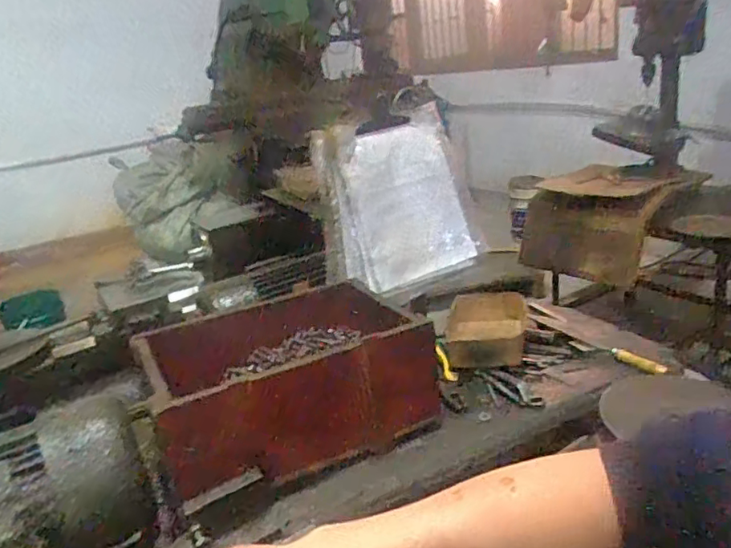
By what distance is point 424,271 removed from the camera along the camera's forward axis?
1.085 m

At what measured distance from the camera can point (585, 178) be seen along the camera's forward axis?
2645 millimetres

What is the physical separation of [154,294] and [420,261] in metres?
0.805

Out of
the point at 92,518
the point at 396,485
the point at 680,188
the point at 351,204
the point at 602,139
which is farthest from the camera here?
the point at 602,139

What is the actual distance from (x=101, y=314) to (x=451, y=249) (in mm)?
844

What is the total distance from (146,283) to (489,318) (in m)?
0.929

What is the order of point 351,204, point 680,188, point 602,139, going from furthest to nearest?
1. point 602,139
2. point 680,188
3. point 351,204

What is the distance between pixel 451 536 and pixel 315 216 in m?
0.761

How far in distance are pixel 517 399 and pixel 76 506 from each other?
59.9cm

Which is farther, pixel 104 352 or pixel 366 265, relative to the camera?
pixel 104 352

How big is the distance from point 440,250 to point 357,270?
0.184m

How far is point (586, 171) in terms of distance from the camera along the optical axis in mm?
2637

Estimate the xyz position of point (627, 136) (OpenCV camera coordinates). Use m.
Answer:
(1.082, -0.565, 2.313)

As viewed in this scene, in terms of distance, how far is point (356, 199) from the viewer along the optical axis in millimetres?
1031

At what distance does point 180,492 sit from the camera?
0.717 metres

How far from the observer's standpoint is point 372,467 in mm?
762

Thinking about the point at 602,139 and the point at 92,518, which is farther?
the point at 602,139

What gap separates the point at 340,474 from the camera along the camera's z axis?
0.753 meters

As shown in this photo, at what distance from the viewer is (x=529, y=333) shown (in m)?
0.980

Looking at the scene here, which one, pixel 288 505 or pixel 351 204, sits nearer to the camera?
pixel 288 505

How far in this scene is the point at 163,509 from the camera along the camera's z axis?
0.711 metres

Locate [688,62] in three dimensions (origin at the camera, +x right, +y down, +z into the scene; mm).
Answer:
(1376, -900, 2382)

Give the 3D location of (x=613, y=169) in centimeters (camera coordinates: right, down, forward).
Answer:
(108.6, -45.6, 245.8)
